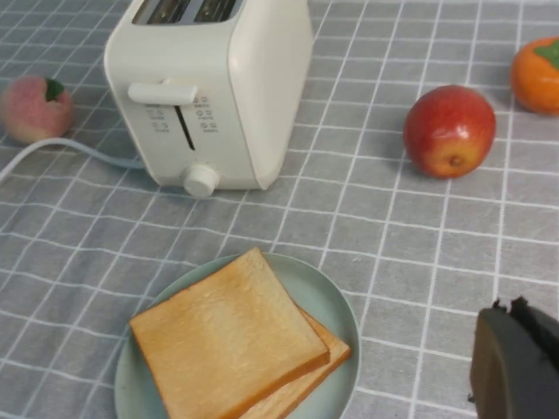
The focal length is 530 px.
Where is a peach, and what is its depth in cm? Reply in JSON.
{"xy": [35, 103], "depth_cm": 57.7}
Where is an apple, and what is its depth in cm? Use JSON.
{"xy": [449, 124], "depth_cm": 44.9}
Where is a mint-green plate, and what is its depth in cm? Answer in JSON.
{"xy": [315, 293], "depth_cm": 43.2}
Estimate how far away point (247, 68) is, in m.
0.40
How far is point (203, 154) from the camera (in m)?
0.47
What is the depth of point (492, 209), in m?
0.47
